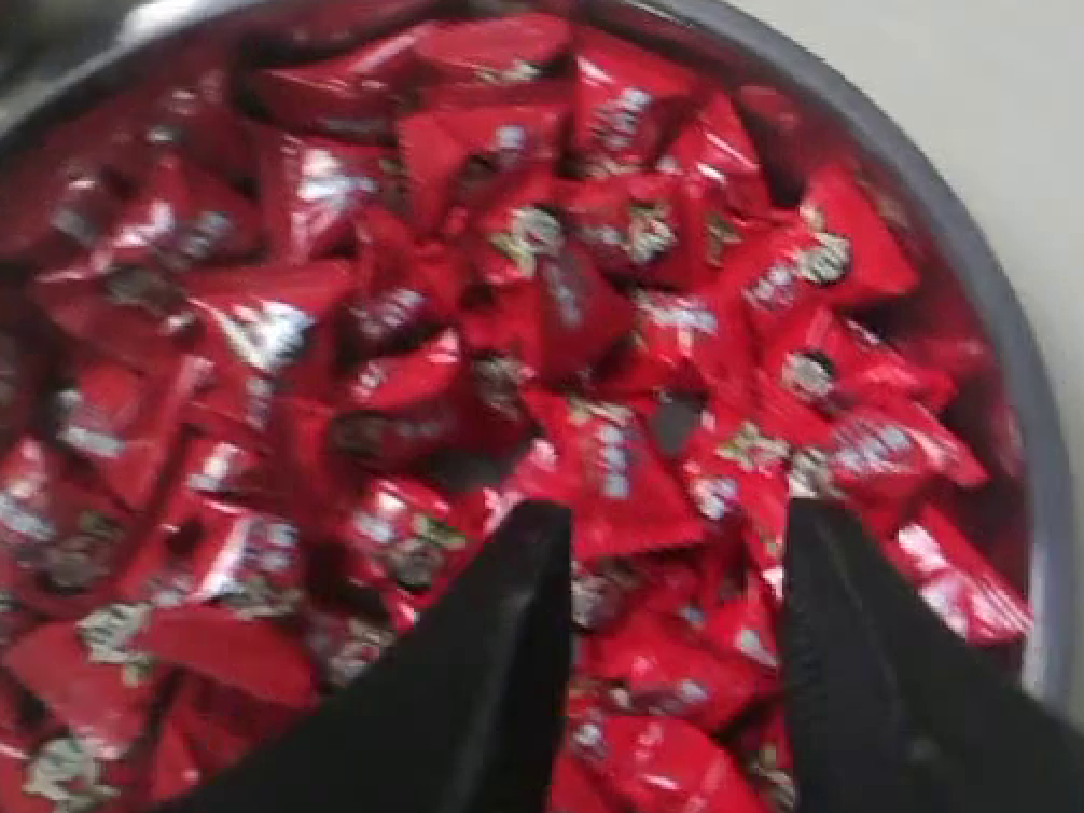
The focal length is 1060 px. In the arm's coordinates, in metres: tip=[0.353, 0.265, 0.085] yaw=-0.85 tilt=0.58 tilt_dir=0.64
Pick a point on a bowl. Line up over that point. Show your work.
Bowl: pixel (654, 11)
Going straight down, the gripper lands at: (650, 557)
Offset right in the image ≈ -0.001 m
Offset up in the image ≈ 0.108 m
Image right, in the arm's axes = (cos(yaw), sin(yaw)) = (cos(-0.85), sin(-0.85)) = (0.660, -0.751)
Image up, in the arm's axes = (-sin(yaw), cos(yaw)) = (0.751, 0.660)
Move = offset right · image right + offset up · image up = -0.001 · (0.660, -0.751) + 0.108 · (0.751, 0.660) = (0.080, 0.072) m
New position = tip + move = (0.353, 0.265) + (0.080, 0.072) = (0.433, 0.337) m
Distance to move = √(0.080² + 0.072²) = 0.108 m
Lined up before the move (within 0.02 m)? 0.108 ≥ 0.02, so no
